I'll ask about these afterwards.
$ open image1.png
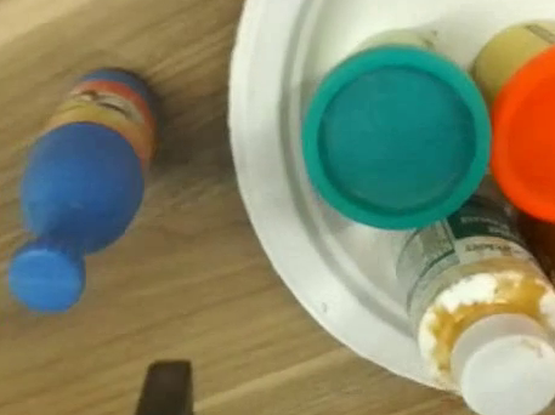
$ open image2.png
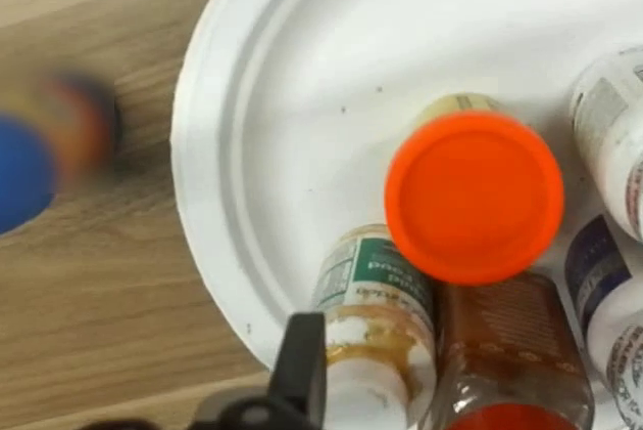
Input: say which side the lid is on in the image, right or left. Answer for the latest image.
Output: right
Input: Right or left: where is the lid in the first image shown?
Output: right
